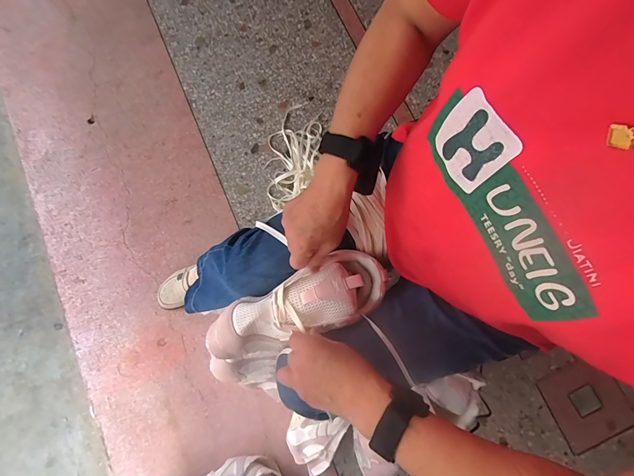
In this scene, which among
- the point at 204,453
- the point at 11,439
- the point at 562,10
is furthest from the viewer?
the point at 11,439

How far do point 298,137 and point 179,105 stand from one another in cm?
39.3

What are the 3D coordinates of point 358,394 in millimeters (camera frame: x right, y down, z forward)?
(38, 146, 326)

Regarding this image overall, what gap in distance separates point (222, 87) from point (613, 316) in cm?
113.8

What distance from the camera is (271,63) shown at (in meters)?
1.12

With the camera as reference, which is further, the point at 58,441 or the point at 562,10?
the point at 58,441

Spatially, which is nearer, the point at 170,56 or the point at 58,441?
the point at 58,441

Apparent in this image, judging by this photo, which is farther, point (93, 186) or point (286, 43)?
point (286, 43)

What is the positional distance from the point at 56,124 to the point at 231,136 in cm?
59.3

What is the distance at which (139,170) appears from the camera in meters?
1.04

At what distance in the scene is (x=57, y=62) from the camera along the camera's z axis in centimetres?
121.0

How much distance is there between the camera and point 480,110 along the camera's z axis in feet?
0.77

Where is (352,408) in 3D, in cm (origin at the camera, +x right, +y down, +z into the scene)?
(3.3, 16.2, 33.1)

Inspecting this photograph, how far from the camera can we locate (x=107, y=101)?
1.12 meters

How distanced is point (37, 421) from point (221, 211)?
0.75 metres

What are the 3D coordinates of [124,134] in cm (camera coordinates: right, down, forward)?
(-59.7, -32.0, 108.2)

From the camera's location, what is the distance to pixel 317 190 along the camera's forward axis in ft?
1.30

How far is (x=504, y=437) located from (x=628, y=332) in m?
0.85

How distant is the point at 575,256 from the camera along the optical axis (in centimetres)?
20.9

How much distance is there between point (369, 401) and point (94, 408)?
0.89m

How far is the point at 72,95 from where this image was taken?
112.1 cm

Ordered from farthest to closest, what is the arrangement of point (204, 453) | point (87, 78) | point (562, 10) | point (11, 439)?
point (87, 78) → point (11, 439) → point (204, 453) → point (562, 10)

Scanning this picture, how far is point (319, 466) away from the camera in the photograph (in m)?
0.75
